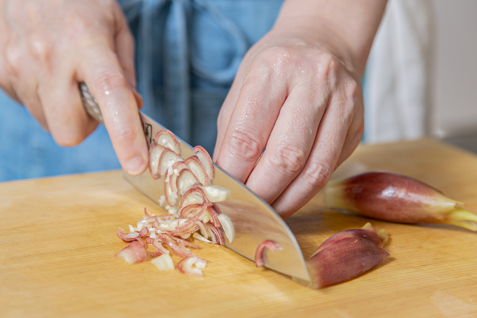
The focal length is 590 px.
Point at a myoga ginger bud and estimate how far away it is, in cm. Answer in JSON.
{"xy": [345, 256], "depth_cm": 35.9}
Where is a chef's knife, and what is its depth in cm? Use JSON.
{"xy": [234, 207], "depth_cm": 37.5}
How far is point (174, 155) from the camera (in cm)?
41.8
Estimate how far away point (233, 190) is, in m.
0.370
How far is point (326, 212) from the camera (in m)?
0.459
